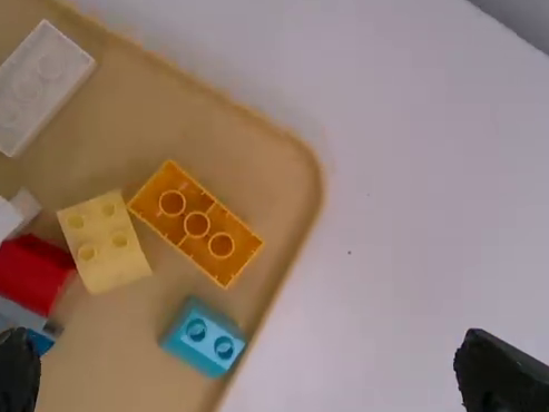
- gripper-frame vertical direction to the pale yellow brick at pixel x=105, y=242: Down.
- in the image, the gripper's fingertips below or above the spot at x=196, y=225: Below.
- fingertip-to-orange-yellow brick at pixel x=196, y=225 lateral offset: 23 millimetres left.
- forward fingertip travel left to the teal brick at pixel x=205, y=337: 88 millimetres.
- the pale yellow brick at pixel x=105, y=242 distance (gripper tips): 137 millimetres.
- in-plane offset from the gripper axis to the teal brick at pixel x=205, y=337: 18 millimetres left; 81 millimetres down.
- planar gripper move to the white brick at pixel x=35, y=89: 105 millimetres left; 25 millimetres up.
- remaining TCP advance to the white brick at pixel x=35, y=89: 150 millimetres.
